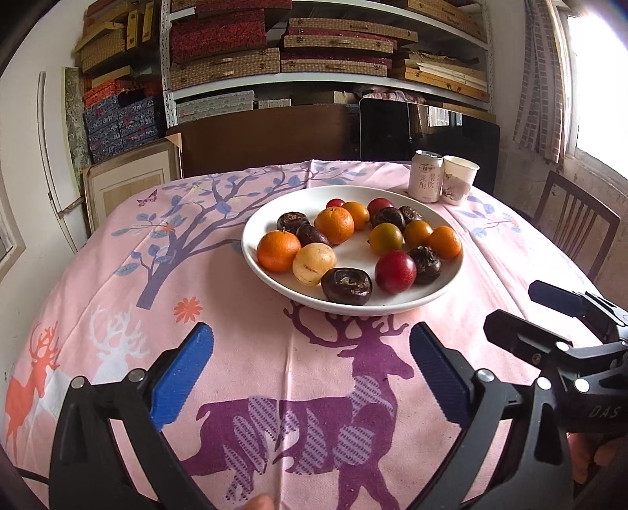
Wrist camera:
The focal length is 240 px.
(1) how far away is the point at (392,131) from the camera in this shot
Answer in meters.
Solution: It's 0.995m away.
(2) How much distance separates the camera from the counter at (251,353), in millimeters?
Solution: The camera is 180mm from the counter at (251,353).
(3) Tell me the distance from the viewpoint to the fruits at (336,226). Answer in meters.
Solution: 0.267m or so.
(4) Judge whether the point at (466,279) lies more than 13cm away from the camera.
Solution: yes
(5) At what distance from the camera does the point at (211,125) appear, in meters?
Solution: It's 0.947m away.
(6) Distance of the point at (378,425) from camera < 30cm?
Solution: yes
